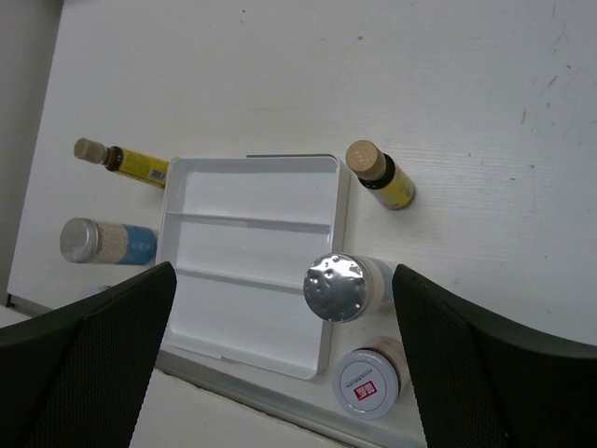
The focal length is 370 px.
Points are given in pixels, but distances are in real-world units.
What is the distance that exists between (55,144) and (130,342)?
0.817 meters

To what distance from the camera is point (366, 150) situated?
0.304 m

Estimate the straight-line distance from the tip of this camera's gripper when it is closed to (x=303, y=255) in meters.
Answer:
0.327

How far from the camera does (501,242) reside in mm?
384

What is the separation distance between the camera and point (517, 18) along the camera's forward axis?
0.402m

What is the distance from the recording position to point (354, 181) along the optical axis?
46.3 cm

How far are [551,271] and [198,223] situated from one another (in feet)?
1.486

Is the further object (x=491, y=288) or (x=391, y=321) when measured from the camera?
(x=391, y=321)

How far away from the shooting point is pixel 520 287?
372mm

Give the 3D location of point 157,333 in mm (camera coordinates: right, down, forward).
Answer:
(-51, 38, 131)

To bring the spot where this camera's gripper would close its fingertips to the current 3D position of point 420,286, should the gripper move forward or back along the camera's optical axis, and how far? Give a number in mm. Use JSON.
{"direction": "back", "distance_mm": 34}

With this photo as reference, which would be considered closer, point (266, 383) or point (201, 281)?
point (266, 383)

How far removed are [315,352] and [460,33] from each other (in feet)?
1.383

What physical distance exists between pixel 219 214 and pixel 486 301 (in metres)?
0.366

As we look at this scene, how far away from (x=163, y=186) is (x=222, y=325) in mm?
244

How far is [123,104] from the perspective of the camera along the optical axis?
67.2 centimetres

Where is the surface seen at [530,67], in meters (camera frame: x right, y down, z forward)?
(0.250, -0.175, 0.390)

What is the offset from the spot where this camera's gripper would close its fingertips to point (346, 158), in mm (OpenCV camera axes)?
(47, -77, 160)

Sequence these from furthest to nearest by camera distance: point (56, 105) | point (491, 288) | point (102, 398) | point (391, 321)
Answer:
point (56, 105) > point (391, 321) > point (491, 288) > point (102, 398)

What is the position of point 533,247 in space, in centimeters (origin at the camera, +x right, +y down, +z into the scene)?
(24.0, 1.9, 37.1)

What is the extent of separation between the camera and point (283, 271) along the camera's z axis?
19.15 inches

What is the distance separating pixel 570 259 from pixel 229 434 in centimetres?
46.2

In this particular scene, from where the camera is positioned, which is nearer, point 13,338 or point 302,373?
point 13,338

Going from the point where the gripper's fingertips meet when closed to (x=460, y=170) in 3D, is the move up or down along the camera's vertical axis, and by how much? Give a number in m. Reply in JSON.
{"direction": "up", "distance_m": 0.083}

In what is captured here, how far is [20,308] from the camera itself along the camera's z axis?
76.1 centimetres

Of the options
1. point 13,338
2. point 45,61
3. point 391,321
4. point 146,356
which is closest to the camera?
point 13,338

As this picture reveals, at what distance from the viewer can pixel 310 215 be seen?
1.567 feet
